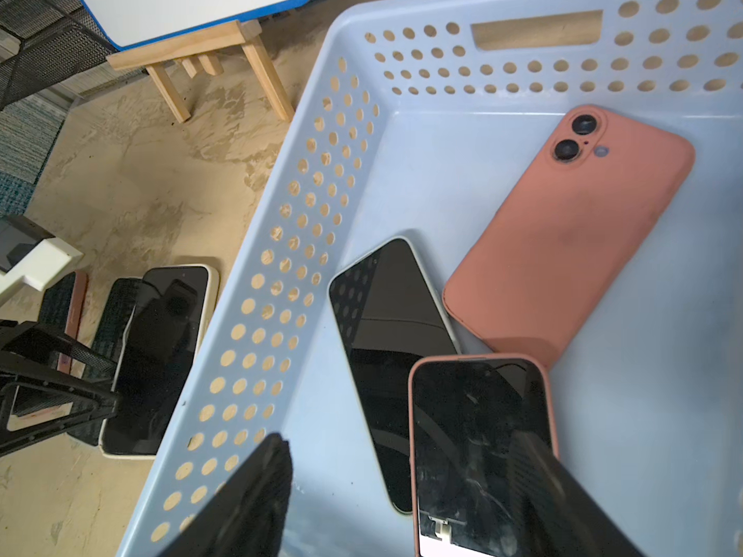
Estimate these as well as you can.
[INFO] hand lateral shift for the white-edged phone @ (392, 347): 6mm left
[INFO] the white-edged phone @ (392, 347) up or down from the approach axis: down
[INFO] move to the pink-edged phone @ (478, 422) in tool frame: 41mm right / 71mm down / 70mm forward
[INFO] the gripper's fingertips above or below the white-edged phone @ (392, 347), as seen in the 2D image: below
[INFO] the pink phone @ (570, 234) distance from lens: 203mm
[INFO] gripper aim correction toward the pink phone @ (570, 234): 98mm right / 8mm up
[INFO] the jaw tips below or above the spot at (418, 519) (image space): above
